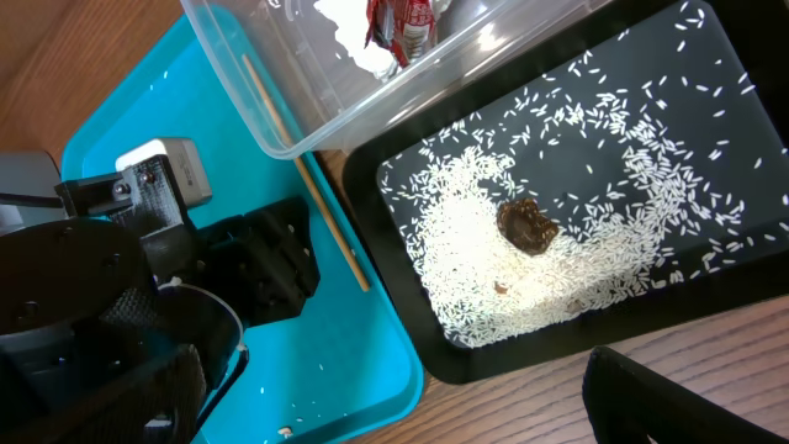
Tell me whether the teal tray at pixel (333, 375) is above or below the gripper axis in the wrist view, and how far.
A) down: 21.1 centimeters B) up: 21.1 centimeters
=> A)
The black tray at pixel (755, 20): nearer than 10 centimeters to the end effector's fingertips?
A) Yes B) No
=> B)
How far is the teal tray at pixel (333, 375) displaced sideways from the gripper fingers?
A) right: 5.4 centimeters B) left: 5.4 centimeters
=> B)
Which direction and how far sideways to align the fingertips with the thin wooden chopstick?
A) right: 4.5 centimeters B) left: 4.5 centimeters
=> B)
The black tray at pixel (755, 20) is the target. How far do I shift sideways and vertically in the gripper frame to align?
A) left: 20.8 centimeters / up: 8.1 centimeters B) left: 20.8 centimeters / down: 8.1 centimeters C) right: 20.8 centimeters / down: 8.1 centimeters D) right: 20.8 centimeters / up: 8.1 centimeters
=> D)
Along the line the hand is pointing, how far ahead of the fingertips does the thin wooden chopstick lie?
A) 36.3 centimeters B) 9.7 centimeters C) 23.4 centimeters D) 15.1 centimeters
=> C)
